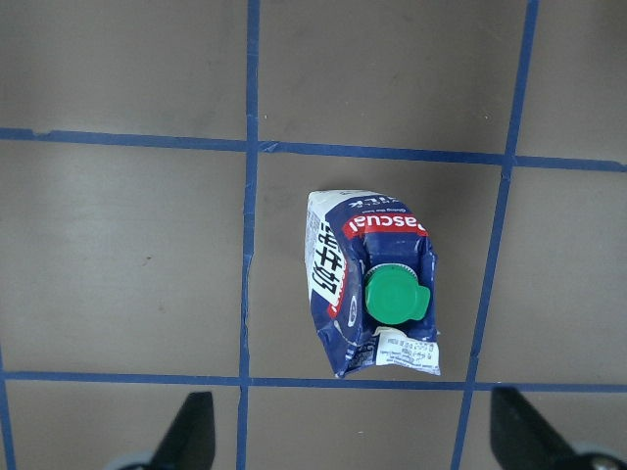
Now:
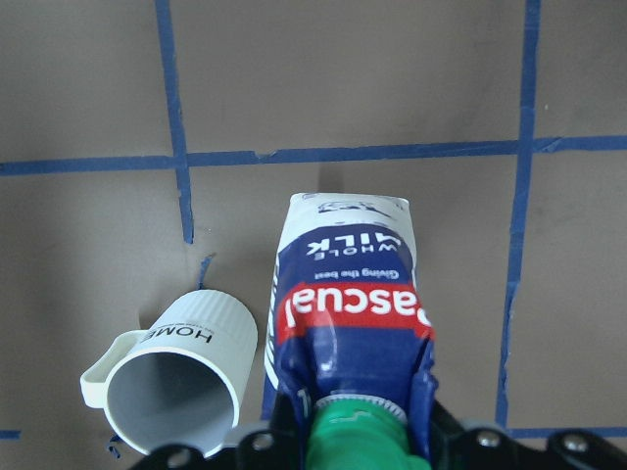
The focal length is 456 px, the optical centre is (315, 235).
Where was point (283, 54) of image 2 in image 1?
[56, 53]
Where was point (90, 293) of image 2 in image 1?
out of view
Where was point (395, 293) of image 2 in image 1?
moved
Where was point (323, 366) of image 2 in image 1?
moved
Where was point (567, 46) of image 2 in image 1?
[280, 72]
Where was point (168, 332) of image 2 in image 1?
out of view
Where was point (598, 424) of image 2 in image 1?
[322, 376]
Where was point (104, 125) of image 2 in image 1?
out of view
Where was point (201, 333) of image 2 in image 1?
out of view
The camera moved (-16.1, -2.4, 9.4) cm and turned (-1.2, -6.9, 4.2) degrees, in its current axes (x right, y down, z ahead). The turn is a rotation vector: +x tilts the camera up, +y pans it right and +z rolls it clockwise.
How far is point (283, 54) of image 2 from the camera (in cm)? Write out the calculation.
Match in image 1: (56, 53)
Lens distortion: small
With the camera's turn undone = (56, 53) rotated by (1.2, 6.9, -4.2) degrees = (111, 70)
Parallax in x = 111 - 283 = -172 px
Pixels from centre = 111 - 315 = -204 px
Depth = (focal length * move right - pixels from centre * move ahead) / parallax = (456 * (-16.1) - (-204) * 9.4) / (-172) = (-7341.6 - (-1917.6)) / (-172) = -5424 / (-172) = 31.5 cm
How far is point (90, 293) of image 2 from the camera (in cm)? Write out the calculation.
Match in image 1: out of view, so can't triangulate
Depth by eye ≈ 36.5 cm
